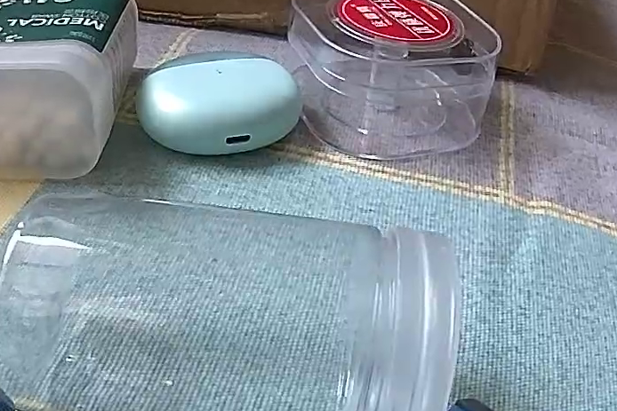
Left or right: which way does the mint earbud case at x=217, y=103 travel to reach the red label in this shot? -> Right
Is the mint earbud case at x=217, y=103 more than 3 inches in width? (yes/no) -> No
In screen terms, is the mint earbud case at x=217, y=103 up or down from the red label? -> Down
